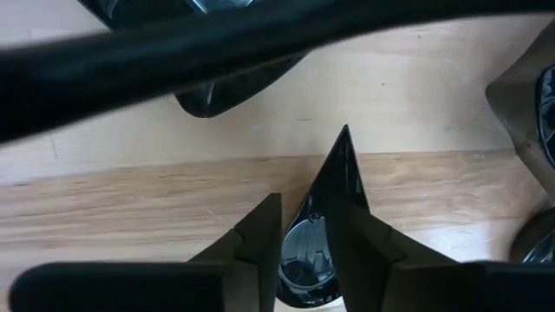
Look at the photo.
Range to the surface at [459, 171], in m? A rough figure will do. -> 0.15 meters
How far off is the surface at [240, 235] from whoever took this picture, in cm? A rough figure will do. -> 7 centimeters
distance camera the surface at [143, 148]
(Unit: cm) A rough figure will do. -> 11 centimeters
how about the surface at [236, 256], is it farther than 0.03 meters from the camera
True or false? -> true
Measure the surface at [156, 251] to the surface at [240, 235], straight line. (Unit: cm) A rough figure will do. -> 7 centimeters
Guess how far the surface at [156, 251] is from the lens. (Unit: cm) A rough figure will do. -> 12 centimeters
